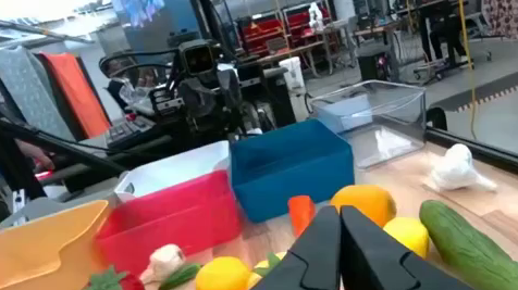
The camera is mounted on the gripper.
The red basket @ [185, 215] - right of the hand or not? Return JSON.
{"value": false}

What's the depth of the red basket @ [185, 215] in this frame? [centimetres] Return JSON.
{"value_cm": 46.1}

